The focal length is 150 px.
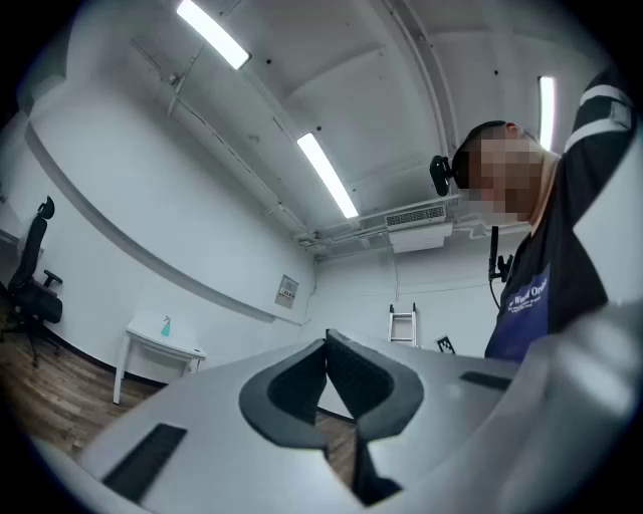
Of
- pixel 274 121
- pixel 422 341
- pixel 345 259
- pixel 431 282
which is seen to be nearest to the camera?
pixel 274 121

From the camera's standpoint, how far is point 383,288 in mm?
2553

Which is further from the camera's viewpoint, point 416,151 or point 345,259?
point 345,259

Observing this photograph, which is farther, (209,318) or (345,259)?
(345,259)

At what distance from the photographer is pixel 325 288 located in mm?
3182

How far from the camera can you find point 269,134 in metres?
1.659

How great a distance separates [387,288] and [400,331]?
77.1cm

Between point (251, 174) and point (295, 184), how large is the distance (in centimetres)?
71.8

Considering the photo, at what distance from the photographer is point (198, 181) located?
158.4 cm

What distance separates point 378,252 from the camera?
2.991m

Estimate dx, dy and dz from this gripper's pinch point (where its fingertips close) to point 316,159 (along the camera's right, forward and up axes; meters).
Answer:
(-0.079, 1.327, 1.077)

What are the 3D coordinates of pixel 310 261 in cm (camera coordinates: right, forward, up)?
(-29.5, 349.1, -12.3)

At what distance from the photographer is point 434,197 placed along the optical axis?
2.118 m

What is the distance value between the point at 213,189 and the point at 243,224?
2.250 feet

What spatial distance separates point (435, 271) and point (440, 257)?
0.298 m

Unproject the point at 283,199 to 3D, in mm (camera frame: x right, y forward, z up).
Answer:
(-653, 2357, 936)

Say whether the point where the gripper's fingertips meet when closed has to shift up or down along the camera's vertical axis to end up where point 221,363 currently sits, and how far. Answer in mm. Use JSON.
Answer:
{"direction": "down", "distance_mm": 1445}

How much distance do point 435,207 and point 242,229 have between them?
285.3 cm

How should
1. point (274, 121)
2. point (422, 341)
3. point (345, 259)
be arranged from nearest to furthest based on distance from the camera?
point (274, 121)
point (422, 341)
point (345, 259)

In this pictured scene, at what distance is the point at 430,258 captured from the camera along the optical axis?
237.2 centimetres

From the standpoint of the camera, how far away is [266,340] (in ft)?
7.601

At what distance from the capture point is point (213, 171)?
177.5cm

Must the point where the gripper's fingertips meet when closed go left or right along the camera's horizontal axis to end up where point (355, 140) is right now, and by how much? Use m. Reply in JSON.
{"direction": "right", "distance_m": 0.410}

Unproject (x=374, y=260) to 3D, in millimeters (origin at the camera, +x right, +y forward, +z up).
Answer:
(1012, 2954, -87)

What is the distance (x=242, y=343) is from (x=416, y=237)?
3.146 metres

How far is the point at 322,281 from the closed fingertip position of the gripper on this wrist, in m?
3.274
